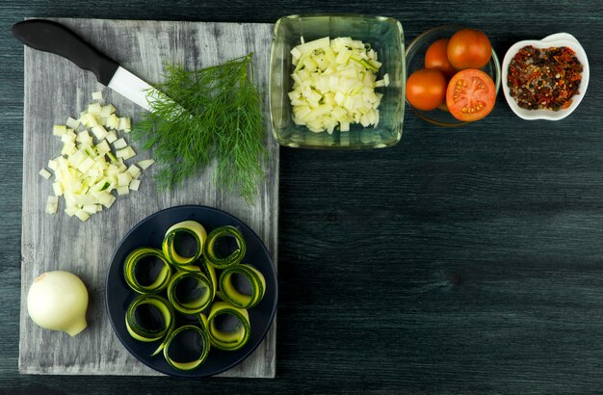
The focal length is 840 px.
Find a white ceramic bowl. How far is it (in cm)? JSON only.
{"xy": [546, 44], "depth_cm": 95.8}
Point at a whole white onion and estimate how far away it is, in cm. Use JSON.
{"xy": [59, 302], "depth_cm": 91.2}
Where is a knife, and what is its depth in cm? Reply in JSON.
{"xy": [86, 58], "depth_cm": 93.1}
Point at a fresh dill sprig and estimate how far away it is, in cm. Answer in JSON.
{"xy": [207, 126], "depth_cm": 92.9}
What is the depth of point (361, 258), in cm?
98.4
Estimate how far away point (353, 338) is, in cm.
98.4
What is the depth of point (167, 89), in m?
0.945
